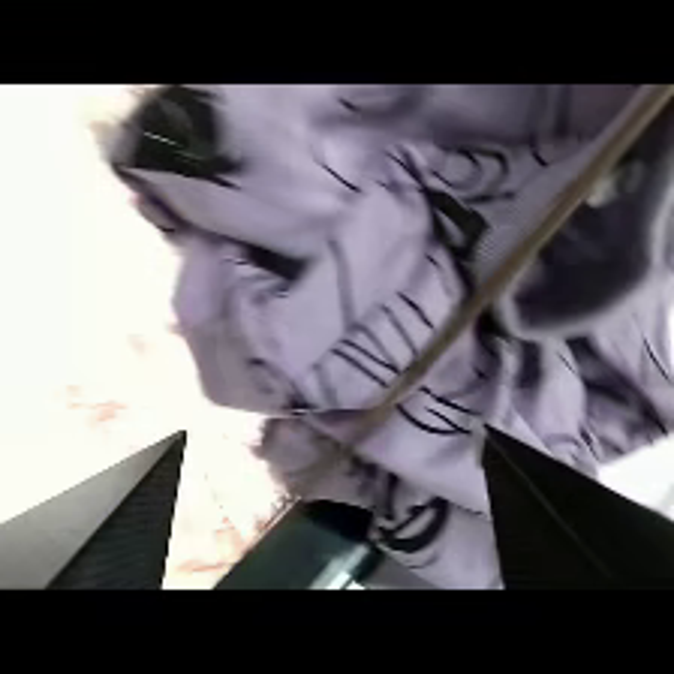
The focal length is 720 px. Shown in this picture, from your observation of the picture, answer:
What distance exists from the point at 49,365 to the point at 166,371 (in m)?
0.052

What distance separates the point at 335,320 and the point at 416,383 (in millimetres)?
40

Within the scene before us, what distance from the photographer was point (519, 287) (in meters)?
0.310

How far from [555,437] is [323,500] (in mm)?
119

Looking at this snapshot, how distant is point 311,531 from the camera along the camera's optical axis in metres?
0.365

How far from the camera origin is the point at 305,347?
28.7 centimetres

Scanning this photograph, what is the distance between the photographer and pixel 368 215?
30.0 cm

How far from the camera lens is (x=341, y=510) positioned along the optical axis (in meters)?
0.369

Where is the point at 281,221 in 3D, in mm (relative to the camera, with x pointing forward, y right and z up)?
(303, -14, 53)

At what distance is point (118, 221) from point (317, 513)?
17.2 centimetres

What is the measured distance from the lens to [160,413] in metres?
0.340

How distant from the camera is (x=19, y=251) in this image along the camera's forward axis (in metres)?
0.316

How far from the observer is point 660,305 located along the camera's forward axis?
0.380m

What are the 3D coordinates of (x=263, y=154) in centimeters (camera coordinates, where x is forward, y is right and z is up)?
(30.4, -2.2, 8.1)

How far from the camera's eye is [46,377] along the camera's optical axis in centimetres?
32.1

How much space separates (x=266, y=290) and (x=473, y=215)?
0.093m

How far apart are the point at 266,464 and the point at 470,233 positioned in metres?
0.145

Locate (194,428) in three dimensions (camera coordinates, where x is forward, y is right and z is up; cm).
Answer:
(34.4, -5.8, -3.9)
